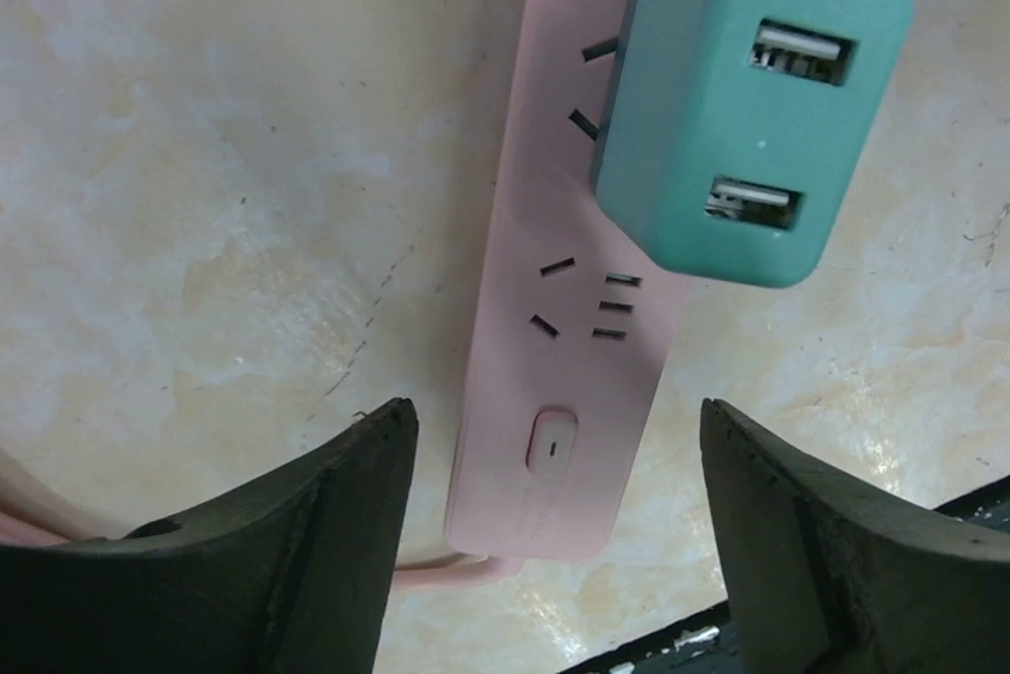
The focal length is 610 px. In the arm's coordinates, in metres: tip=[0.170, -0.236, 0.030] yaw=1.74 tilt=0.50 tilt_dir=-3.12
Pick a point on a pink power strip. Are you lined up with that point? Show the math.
Pink power strip: pixel (578, 305)
Where the gripper would land: (557, 415)
Error right in the image ≈ 0.003 m
Error up in the image ≈ 0.032 m
Image right, in the arm's axes = (cos(yaw), sin(yaw)) = (cos(1.74), sin(1.74)) = (-0.168, 0.986)
Image up, in the arm's axes = (-sin(yaw), cos(yaw)) = (-0.986, -0.168)
Move = error right * image right + error up * image up = 0.003 * (-0.168, 0.986) + 0.032 * (-0.986, -0.168) = (-0.032, -0.002) m
New position = tip + move = (0.170, -0.236) + (-0.032, -0.002) = (0.138, -0.238) m
Distance to move = sqrt((-0.032)^2 + (-0.002)^2) = 0.032 m
Lined up (within 0.02 m)? 0.032 >= 0.02, so no
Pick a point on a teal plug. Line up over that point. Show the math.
Teal plug: pixel (751, 77)
Where the gripper would land: (557, 415)
Error right in the image ≈ 0.018 m
Error up in the image ≈ 0.075 m
Image right, in the arm's axes = (cos(yaw), sin(yaw)) = (cos(1.74), sin(1.74)) = (-0.168, 0.986)
Image up, in the arm's axes = (-sin(yaw), cos(yaw)) = (-0.986, -0.168)
Move = error right * image right + error up * image up = 0.018 * (-0.168, 0.986) + 0.075 * (-0.986, -0.168) = (-0.077, 0.005) m
New position = tip + move = (0.170, -0.236) + (-0.077, 0.005) = (0.093, -0.231) m
Distance to move = sqrt((-0.077)^2 + 0.005^2) = 0.077 m
Lined up to begin with (within 0.02 m)? 0.077 >= 0.02, so no
